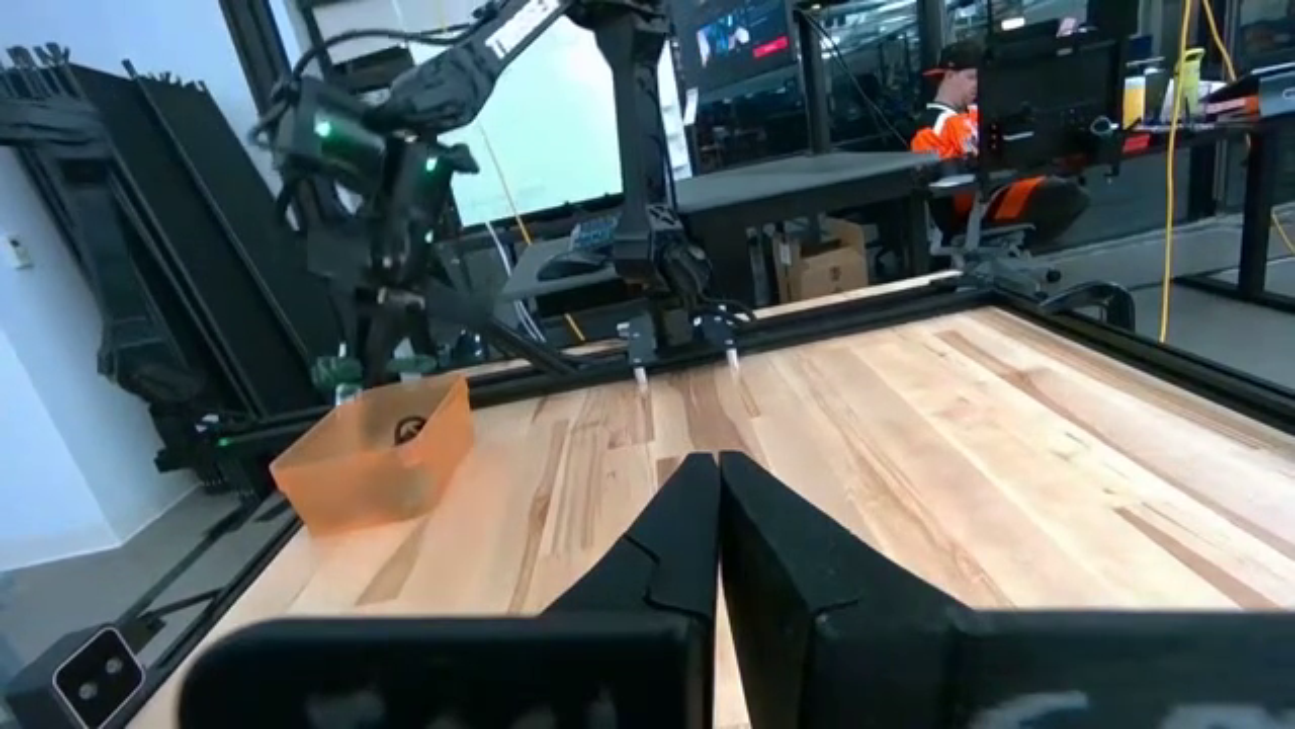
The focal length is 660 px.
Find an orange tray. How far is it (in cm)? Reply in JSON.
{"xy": [361, 474], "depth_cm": 50.6}
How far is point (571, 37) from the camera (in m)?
2.853
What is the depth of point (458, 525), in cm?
51.1
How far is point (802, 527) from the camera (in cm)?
7.6
